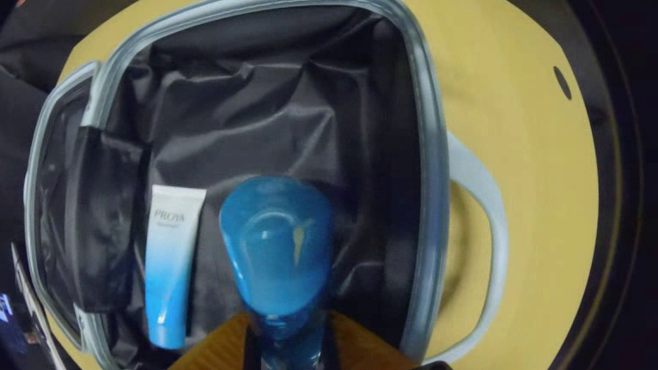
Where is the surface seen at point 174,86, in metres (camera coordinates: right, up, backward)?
(-0.135, 0.107, -0.217)

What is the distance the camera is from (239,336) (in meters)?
0.096

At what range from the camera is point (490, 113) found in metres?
0.248

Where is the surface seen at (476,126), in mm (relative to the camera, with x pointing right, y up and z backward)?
(146, 67, -247)

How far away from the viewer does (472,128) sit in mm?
247

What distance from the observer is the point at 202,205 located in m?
0.198

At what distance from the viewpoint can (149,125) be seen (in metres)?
0.212

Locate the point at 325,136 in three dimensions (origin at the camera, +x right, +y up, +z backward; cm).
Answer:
(-0.2, 3.9, -19.6)

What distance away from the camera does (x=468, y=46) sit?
0.256 meters

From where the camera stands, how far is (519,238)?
228 mm

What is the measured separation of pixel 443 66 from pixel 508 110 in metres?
0.085

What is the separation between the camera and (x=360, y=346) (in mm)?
95

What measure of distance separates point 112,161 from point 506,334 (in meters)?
0.417

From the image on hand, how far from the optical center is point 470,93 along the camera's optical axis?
0.251 meters
